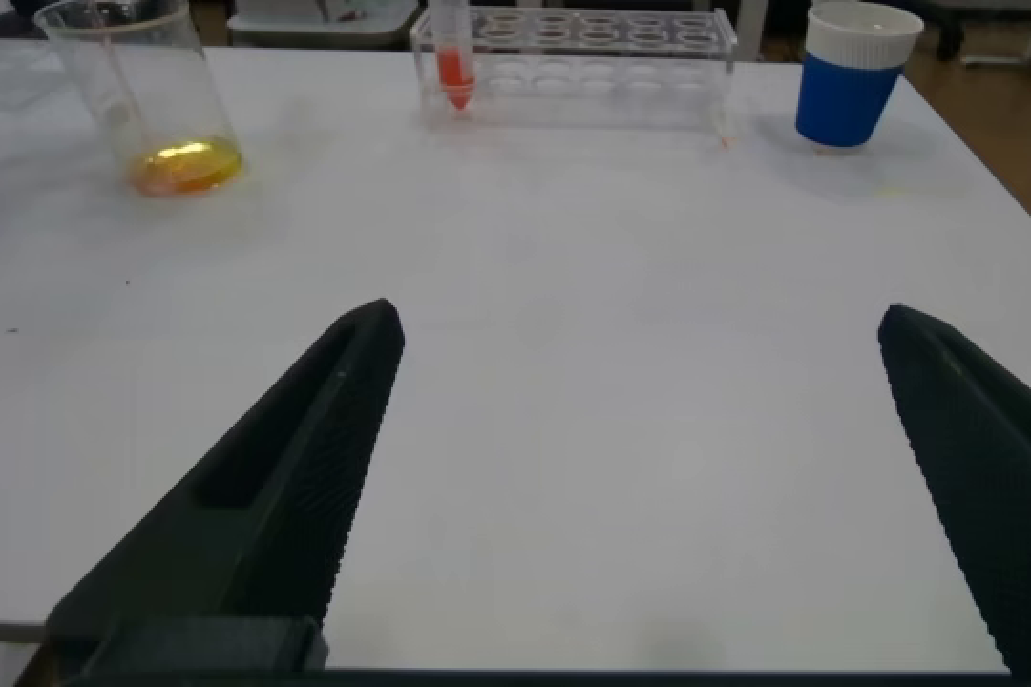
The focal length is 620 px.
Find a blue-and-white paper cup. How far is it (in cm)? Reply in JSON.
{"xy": [848, 94], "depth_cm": 44.3}
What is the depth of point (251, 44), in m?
1.997
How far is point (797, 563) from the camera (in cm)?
24.1
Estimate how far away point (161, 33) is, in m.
0.369
